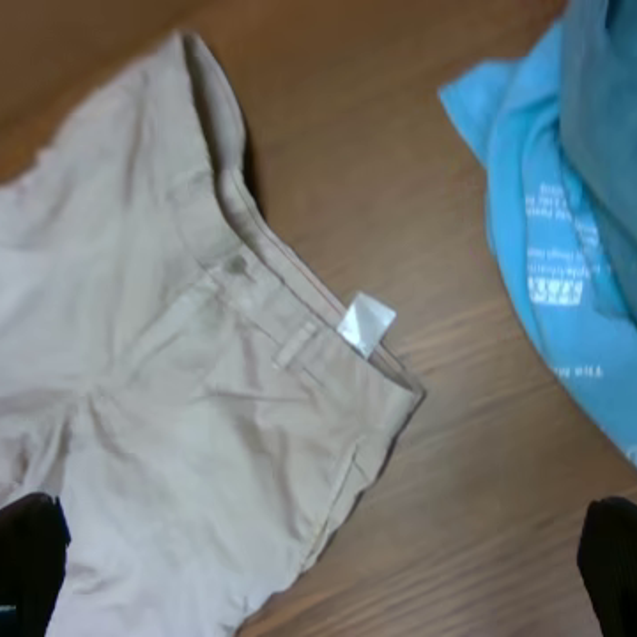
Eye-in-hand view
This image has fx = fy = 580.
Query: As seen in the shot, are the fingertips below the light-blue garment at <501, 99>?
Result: Yes.
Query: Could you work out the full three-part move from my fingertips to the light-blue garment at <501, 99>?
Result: Right: 14.1 centimeters, up: 3.8 centimeters and forward: 42.0 centimeters.
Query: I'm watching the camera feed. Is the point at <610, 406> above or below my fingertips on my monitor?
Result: Above.
